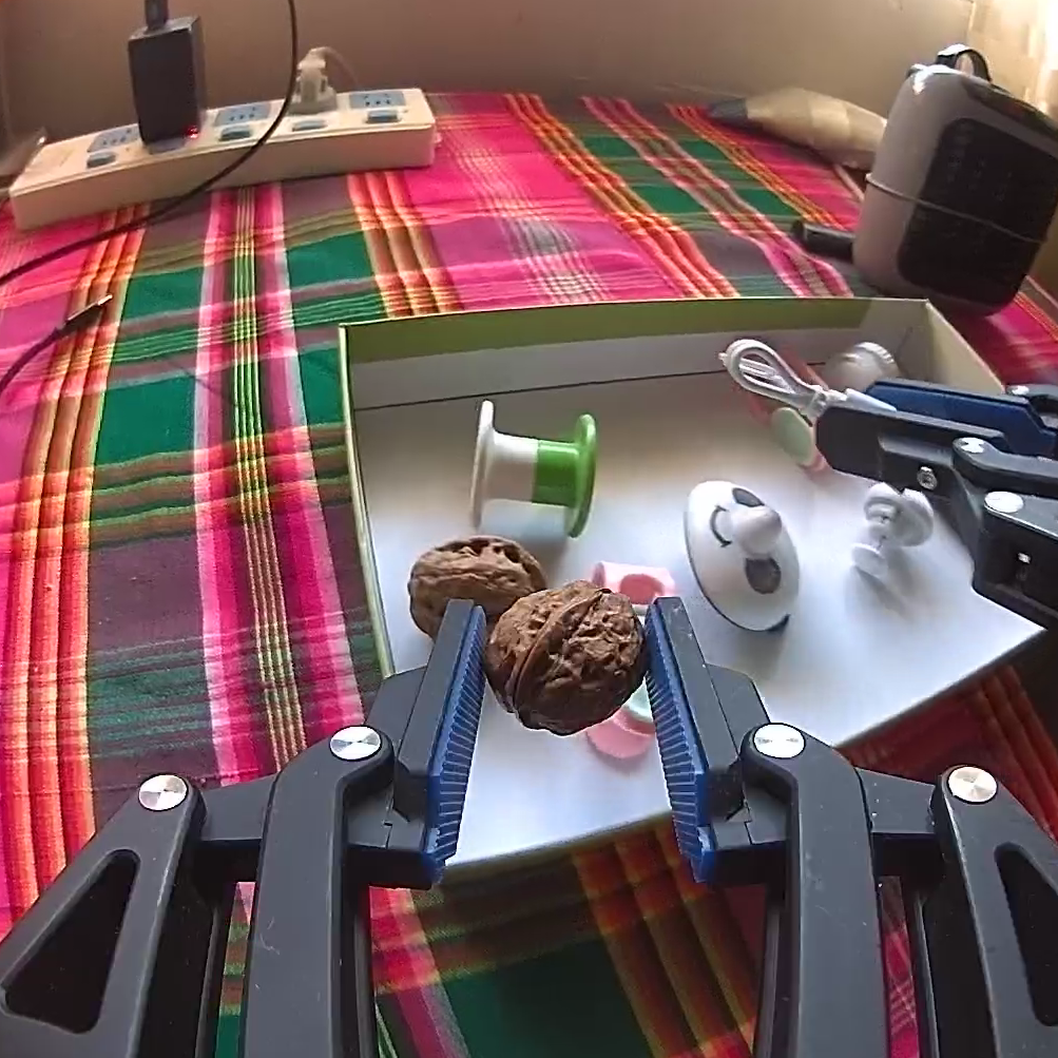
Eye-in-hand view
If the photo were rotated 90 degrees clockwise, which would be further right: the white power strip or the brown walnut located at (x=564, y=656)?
the white power strip
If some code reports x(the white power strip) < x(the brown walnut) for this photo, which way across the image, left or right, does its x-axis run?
right
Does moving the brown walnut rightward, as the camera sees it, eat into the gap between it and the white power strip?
no
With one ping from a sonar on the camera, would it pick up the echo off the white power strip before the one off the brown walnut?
no
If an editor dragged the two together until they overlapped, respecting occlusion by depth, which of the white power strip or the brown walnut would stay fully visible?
the brown walnut
